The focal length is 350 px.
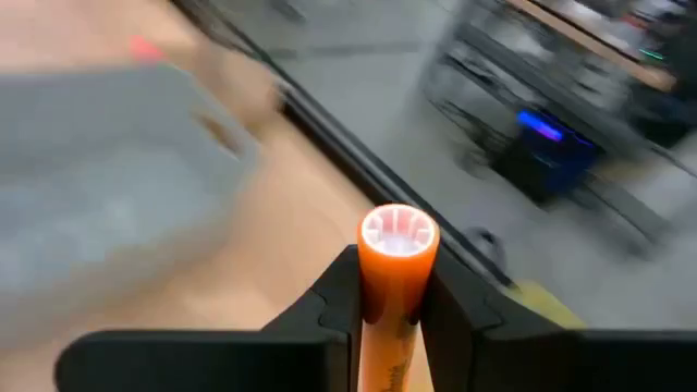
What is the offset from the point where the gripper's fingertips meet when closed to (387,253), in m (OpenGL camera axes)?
(-0.002, 0.006, 0.033)

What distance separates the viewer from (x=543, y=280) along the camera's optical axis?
1721 millimetres

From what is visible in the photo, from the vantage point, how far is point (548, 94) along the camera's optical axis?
212.6 centimetres

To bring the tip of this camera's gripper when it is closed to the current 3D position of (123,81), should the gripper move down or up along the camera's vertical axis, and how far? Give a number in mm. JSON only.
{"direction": "up", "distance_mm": 106}

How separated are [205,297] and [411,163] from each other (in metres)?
1.826

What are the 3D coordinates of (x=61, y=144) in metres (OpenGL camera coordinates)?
(-0.216, 0.040, -0.261)

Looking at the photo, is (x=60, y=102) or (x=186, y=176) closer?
(x=60, y=102)

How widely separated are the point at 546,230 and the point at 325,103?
1.493 m

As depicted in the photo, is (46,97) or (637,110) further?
(637,110)

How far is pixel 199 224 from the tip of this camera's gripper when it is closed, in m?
0.163

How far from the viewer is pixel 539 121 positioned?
2.051 metres

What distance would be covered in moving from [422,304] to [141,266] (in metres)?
0.198

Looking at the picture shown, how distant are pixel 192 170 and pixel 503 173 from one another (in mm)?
2253

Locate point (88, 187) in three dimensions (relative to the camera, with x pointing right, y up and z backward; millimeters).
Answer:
(-200, 7, -266)

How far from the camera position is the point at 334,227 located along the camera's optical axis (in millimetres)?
332

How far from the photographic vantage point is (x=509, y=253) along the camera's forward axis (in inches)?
69.53

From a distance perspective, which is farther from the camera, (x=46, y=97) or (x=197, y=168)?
(x=197, y=168)

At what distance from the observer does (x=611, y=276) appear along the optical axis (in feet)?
6.398

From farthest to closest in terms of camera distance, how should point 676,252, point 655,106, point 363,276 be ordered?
point 676,252
point 655,106
point 363,276

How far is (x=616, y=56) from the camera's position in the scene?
1.878 m

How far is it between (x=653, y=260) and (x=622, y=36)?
138.8 centimetres

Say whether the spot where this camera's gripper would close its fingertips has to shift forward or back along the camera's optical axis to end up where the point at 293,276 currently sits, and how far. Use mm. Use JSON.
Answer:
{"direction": "forward", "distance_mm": 172}

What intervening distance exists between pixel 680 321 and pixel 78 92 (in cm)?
265.7

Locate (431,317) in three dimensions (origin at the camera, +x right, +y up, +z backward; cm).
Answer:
(1.9, -2.8, -8.1)

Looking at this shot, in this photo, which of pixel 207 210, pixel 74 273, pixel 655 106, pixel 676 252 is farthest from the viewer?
pixel 676 252

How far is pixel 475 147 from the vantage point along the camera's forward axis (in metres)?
2.411

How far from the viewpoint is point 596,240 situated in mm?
2150
